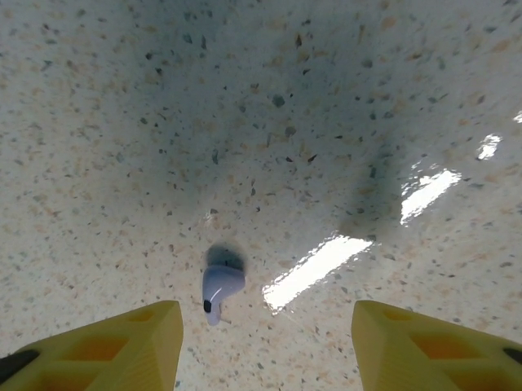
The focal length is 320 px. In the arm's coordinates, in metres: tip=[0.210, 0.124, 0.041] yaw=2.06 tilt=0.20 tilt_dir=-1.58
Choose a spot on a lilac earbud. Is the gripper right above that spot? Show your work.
Lilac earbud: at (223, 281)
Going straight down, the gripper lands at: (281, 258)
Error right in the image ≈ -0.021 m
Error up in the image ≈ -0.007 m
Image right, in the arm's axes = (cos(yaw), sin(yaw)) = (cos(2.06), sin(2.06)) = (-0.470, 0.883)
Image up, in the arm's axes = (-sin(yaw), cos(yaw)) = (-0.883, -0.470)
Move = error right × image right + error up × image up = -0.021 × (-0.470, 0.883) + (-0.007) × (-0.883, -0.470) = (0.016, -0.015) m
New position = tip + move = (0.210, 0.124) + (0.016, -0.015) = (0.226, 0.109) m
Distance to move = √(0.016² + (-0.015)²) = 0.022 m
Lined up (within 0.02 m)? 0.022 ≥ 0.02, so no
